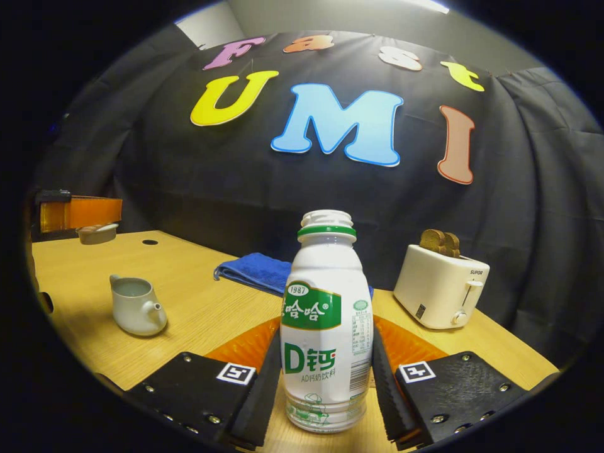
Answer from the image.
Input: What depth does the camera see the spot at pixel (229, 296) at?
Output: 36 cm.
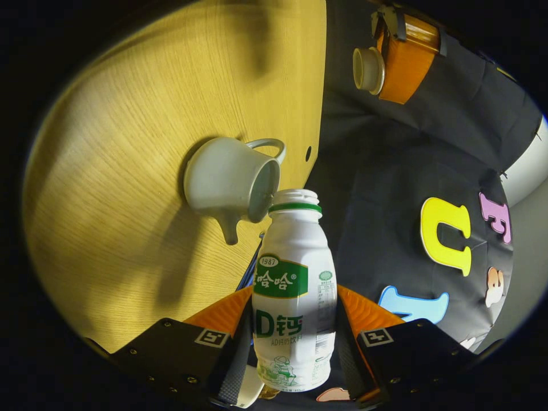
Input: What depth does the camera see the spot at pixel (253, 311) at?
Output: 10 cm.
